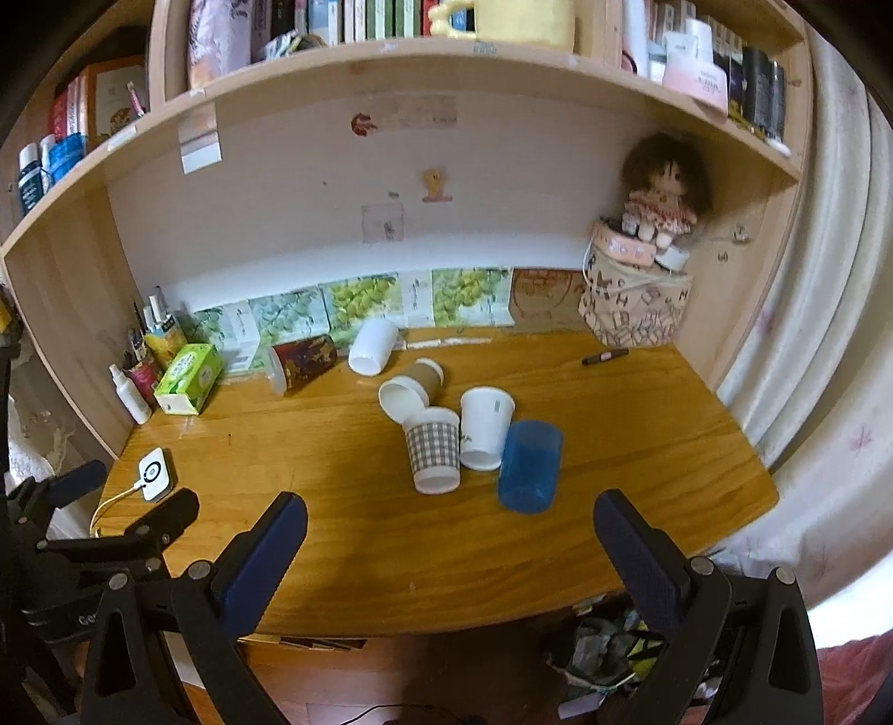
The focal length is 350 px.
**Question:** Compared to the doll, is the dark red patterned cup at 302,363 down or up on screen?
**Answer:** down

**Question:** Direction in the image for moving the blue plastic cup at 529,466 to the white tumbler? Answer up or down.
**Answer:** up

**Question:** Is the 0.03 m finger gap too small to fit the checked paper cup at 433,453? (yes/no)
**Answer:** yes

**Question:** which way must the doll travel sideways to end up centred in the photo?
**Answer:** left

